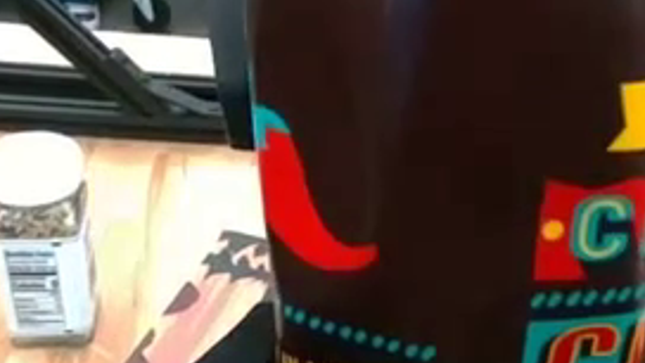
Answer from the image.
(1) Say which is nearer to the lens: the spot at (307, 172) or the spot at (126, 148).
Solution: the spot at (307, 172)
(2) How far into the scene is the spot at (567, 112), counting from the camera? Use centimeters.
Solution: 6.3 cm
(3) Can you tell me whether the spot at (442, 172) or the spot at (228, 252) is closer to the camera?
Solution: the spot at (442, 172)
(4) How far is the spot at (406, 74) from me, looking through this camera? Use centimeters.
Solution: 6.3 cm
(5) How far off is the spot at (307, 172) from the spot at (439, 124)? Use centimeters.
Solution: 1.4 cm
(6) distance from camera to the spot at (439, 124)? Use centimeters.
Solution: 6.4 cm
